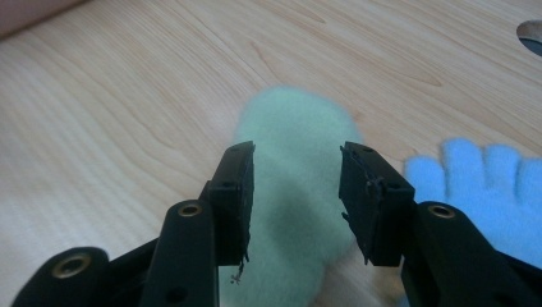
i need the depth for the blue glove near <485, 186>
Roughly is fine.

Looks like 0.14 m.

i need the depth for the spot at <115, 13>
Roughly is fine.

Looks like 0.22 m.

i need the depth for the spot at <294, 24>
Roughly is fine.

Looks like 0.22 m.

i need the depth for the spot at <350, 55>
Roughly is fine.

Looks like 0.20 m.

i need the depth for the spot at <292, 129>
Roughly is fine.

Looks like 0.13 m.

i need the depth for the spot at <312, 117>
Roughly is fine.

Looks like 0.14 m.

